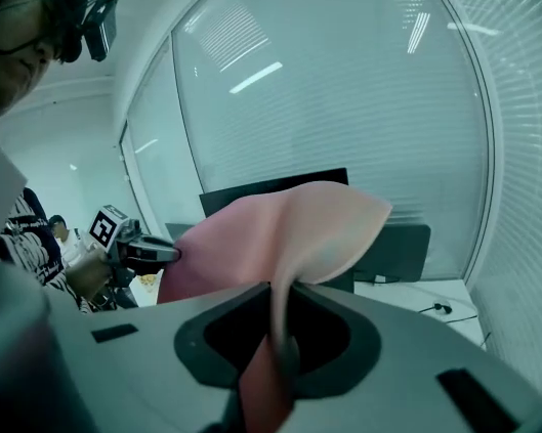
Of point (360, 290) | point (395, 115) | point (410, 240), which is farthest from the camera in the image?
point (360, 290)

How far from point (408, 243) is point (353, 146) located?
1.130 feet

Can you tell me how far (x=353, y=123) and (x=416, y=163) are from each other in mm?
217

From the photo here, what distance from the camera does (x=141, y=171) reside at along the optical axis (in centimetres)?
145.4

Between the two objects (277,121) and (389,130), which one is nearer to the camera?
(389,130)

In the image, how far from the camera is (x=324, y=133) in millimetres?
434

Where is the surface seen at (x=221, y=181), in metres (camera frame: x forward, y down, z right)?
(0.777, -0.180, -0.257)

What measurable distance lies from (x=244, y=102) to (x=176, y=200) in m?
0.955

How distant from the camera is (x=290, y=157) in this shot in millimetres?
528

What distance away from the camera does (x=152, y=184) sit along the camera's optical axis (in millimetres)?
1377

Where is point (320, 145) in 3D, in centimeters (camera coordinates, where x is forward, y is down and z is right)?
(45.8, -22.9, 15.8)

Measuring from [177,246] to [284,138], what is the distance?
0.468 metres

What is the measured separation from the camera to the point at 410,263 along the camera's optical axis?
1.294 ft

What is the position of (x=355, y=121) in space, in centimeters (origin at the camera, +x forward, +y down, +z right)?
(37.1, -27.8, 24.4)

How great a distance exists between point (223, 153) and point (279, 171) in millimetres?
310

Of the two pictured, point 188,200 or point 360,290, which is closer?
point 360,290

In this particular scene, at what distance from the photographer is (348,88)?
33.6cm

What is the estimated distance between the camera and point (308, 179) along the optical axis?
13.58 inches

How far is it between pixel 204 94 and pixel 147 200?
1.651m

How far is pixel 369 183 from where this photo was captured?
1.388 feet

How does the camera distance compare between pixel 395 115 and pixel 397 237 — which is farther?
pixel 397 237

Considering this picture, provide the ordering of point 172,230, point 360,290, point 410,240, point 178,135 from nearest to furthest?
point 410,240, point 360,290, point 178,135, point 172,230

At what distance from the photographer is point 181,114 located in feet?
2.444
